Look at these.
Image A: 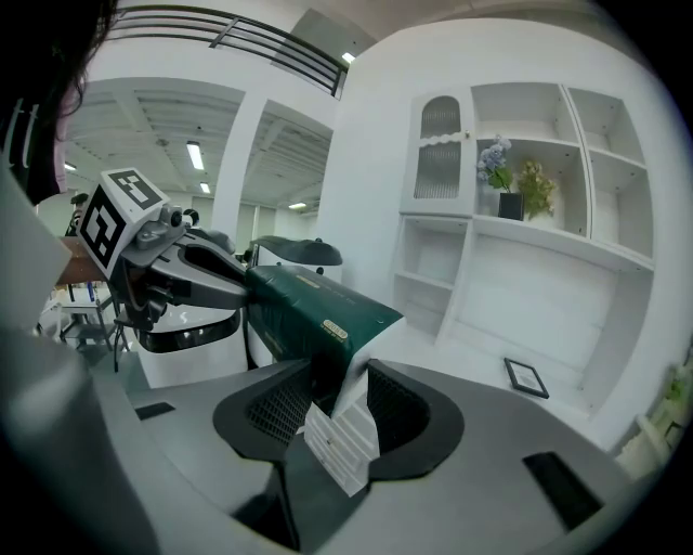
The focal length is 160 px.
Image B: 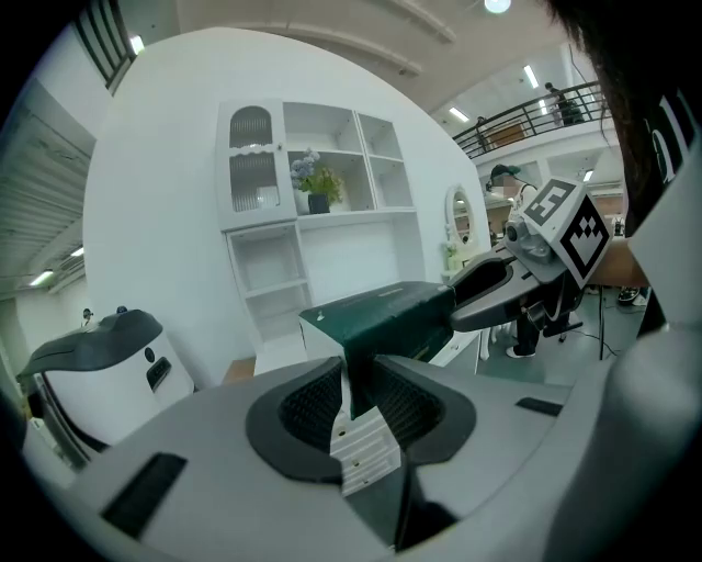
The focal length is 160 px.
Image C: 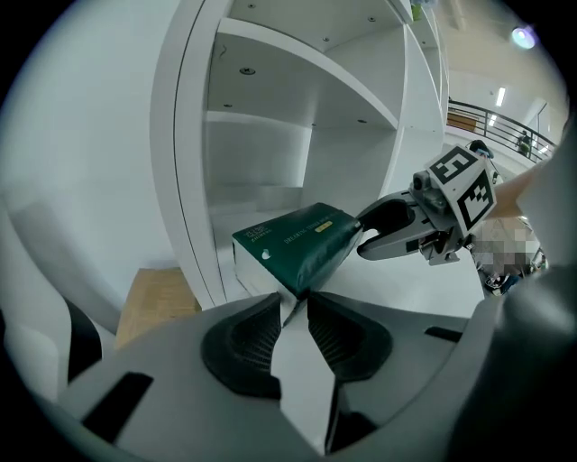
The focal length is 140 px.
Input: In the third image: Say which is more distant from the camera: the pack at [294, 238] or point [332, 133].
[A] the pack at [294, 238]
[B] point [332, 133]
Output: [B]
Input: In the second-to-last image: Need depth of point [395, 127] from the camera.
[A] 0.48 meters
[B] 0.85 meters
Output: [B]
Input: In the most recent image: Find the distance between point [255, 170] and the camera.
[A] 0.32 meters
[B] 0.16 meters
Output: [A]
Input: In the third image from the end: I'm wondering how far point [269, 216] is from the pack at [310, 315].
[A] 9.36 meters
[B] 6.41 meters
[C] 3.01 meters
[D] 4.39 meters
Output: [B]
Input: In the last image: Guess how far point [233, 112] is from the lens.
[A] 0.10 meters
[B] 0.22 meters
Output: [B]
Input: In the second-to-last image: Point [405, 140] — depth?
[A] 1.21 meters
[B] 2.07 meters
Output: [A]
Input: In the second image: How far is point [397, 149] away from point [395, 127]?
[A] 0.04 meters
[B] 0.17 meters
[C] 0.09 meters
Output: [B]
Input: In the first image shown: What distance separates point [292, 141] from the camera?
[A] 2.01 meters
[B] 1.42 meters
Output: [A]
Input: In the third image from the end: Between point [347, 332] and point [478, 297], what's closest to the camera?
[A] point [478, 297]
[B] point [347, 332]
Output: [B]
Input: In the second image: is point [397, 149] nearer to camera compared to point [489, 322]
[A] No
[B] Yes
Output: [A]
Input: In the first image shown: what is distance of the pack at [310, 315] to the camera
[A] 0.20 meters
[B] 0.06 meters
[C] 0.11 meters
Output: [C]
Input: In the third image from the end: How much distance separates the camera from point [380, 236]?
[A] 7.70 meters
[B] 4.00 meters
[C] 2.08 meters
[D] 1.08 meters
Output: [D]
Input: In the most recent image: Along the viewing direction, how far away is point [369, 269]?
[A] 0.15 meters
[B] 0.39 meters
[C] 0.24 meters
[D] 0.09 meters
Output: [C]
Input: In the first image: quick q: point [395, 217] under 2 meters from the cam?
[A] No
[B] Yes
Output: [B]
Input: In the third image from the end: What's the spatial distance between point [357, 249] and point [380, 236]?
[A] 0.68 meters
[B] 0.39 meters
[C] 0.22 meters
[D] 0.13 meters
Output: [C]
